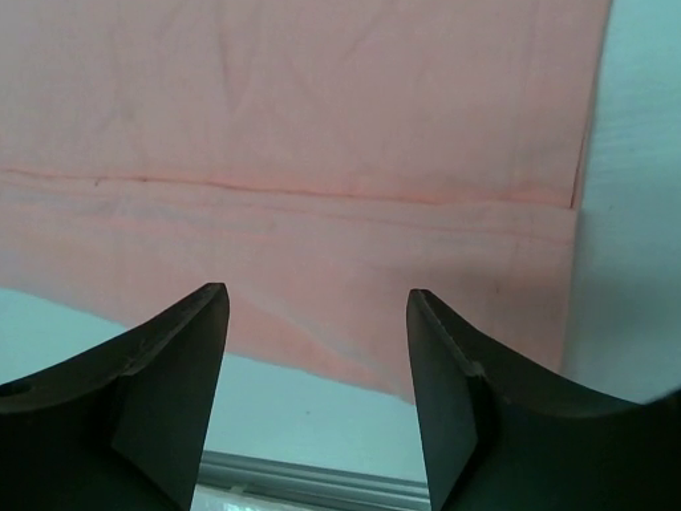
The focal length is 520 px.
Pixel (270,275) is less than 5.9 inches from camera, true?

No.

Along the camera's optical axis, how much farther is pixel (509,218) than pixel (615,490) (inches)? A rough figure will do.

7 inches.

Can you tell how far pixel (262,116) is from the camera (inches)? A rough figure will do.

10 inches.

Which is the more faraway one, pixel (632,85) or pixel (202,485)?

Pixel (202,485).

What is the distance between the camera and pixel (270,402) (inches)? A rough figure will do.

13 inches.

